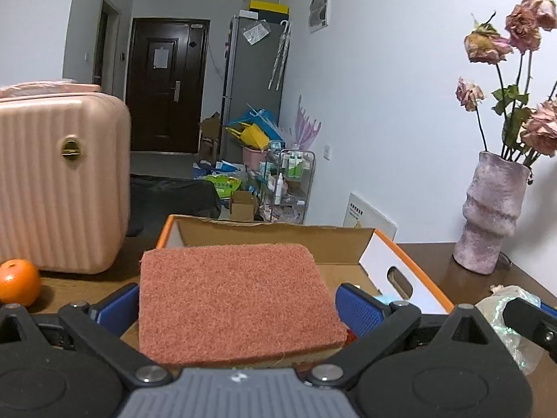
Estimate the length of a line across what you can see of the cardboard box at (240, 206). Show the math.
Real size ≈ 18.5 cm
Edges: (230, 206), (256, 206)
Size in the image = 256 - 230 = 26 px
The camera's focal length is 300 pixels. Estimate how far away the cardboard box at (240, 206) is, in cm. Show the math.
Depth = focal length * real size / size in the image = 300 * 18.5 / 26 = 213.5 cm
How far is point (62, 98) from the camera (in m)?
0.277
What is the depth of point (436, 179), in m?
0.873
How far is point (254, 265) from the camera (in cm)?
15.1
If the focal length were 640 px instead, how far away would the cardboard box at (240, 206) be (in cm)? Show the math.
Depth = focal length * real size / size in the image = 640 * 18.5 / 26 = 455.4 cm
